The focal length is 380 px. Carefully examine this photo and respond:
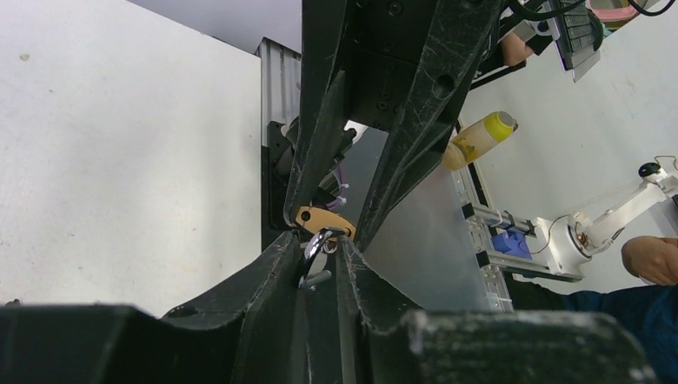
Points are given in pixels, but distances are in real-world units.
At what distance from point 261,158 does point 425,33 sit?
463 mm

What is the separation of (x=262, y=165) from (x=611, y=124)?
86.65 inches

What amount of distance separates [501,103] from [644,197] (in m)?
1.94

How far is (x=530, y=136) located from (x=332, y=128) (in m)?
2.59

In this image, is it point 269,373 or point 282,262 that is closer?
point 269,373

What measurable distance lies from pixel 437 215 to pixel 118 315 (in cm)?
82.3

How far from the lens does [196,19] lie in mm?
685

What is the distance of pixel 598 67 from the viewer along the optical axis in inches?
86.14

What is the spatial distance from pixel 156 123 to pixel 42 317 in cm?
54.7

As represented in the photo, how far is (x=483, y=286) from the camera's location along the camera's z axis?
800mm

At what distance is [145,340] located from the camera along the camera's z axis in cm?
3.3

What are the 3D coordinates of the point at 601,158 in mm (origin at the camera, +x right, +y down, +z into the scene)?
(1432, -185, 2079)

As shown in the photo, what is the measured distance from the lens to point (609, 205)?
199.5cm

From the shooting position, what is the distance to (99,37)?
528 millimetres

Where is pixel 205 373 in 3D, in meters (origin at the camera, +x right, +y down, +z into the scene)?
(-0.017, 0.023, 0.048)

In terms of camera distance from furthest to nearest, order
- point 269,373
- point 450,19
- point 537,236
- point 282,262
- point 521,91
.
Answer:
point 521,91, point 537,236, point 450,19, point 282,262, point 269,373

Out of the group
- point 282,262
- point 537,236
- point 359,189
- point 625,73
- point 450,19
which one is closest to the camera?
point 282,262

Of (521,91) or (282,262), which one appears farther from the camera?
(521,91)

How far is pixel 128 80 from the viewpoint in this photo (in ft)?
1.71

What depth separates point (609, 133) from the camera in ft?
6.78

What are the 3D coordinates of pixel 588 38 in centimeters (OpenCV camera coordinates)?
(49.2, -30.2, 75.2)

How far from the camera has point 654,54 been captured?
1.98 m
